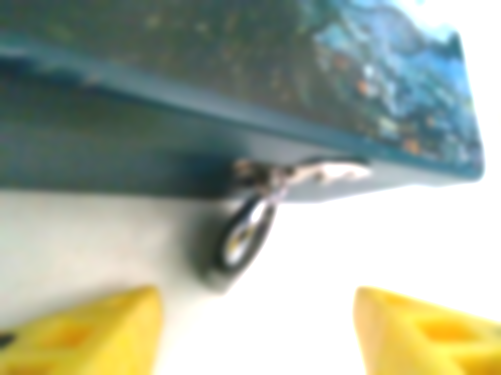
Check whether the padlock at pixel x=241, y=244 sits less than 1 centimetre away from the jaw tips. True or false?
False.

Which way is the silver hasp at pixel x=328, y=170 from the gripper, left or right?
Right.

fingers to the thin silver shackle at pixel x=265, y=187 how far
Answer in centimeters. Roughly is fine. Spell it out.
Four centimetres.

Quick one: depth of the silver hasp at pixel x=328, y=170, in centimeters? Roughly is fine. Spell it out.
Seven centimetres.

